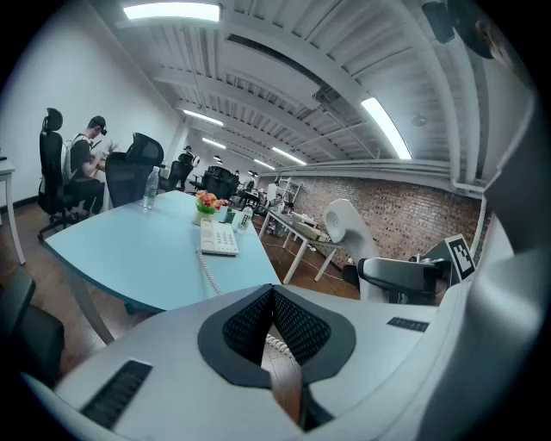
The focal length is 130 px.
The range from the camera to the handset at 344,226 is 15.9 cm.
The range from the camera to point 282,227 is 371.2 cm.
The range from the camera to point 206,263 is 41.9 cm.
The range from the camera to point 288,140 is 396.6 cm.
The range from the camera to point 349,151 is 295.8 cm.
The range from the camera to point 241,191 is 518.9 cm.
